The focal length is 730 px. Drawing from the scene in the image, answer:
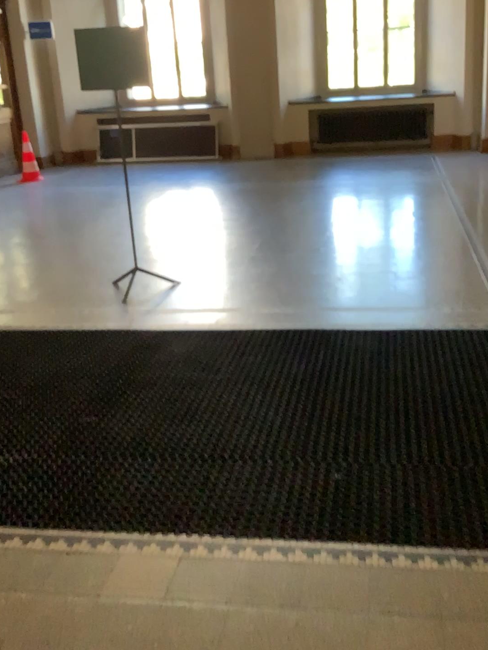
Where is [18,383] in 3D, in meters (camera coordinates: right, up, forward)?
(-1.15, -0.30, 3.81)

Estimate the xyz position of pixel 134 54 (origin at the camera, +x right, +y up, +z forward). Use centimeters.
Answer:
(-74, 182, 481)

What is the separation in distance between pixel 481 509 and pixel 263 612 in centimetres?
86

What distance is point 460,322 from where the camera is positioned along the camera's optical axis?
166 inches

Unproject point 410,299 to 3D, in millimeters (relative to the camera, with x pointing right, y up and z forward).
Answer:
(1061, 166, 4622)

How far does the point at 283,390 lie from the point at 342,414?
0.38 meters

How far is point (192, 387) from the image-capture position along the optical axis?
3.63 meters

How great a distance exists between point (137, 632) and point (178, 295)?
308 centimetres

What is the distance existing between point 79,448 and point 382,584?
1.44 meters

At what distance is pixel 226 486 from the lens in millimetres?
2762

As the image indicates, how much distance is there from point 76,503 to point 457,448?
1465 millimetres

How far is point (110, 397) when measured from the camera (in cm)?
358

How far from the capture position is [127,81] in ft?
16.0

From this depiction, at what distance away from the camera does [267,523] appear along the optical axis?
253 centimetres

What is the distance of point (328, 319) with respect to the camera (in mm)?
4387

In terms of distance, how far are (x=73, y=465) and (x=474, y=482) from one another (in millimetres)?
1547

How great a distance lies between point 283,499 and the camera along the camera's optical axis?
2653 millimetres

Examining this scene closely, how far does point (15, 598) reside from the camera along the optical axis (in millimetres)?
2275
